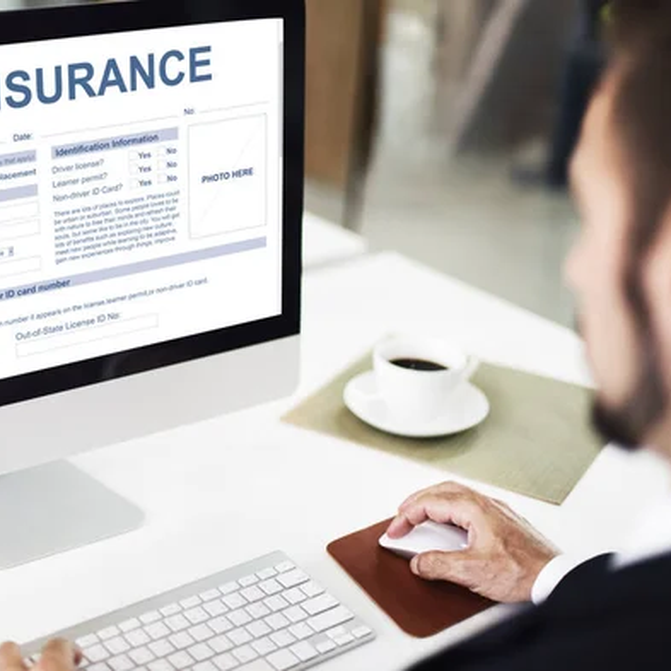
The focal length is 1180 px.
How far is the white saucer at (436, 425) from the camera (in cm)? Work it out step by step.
Opposite edges: (342, 396), (488, 414)
Physical span ≈ 17.2 cm
Span in pixels = √((488 - 342)² + (414 - 396)²) = 147 px
Depth = focal length × physical span / span in pixels = 1180 × 17.2 / 147 = 138.1 cm
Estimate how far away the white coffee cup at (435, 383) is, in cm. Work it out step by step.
Opposite edges: (372, 365), (476, 365)
Physical span ≈ 11.9 cm
Span in pixels = 476 - 372 = 104 px
Depth = focal length × physical span / span in pixels = 1180 × 11.9 / 104 = 135.0 cm
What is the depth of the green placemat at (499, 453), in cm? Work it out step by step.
Opposite edges: (336, 375), (600, 453)
Physical span ≈ 31.6 cm
Span in pixels = √((600 - 336)² + (453 - 375)²) = 275 px
Depth = focal length × physical span / span in pixels = 1180 × 31.6 / 275 = 135.6 cm
